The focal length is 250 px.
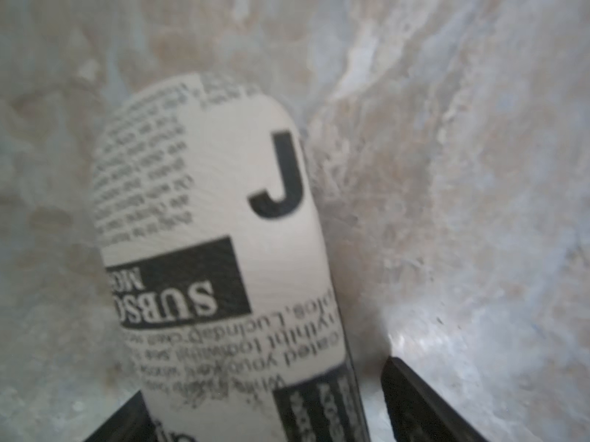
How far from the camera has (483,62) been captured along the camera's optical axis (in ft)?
0.255

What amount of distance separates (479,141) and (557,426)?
0.355ft

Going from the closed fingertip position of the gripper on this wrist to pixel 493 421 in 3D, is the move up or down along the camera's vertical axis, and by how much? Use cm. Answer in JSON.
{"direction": "down", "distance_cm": 1.8}

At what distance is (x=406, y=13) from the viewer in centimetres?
7.5

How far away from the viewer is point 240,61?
76 mm

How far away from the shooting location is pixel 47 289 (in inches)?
3.31

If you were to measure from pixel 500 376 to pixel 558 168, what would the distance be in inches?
2.80

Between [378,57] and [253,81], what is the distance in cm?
3.8

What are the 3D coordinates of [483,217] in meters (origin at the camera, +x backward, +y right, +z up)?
(-0.085, 0.062, 0.001)

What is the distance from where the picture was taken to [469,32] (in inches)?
3.01

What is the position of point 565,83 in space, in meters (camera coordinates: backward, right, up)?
(-0.079, 0.080, 0.038)

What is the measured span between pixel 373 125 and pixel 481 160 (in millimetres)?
36

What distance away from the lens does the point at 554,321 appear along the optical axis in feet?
0.296

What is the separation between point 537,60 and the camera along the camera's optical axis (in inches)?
3.07

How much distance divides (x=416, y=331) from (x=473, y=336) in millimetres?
21

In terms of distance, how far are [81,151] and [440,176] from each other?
11.6cm

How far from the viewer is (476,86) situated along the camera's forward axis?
7.9 cm

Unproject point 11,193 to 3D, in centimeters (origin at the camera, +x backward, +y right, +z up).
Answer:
(-8.0, -9.6, 0.9)

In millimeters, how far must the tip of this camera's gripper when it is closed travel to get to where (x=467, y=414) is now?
72

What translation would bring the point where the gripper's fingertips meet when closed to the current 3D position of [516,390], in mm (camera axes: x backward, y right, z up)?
(-1, 88, -6)

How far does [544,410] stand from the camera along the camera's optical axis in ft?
0.314

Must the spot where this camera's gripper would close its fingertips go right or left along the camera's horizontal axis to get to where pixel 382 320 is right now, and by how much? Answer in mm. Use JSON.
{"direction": "right", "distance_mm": 35}
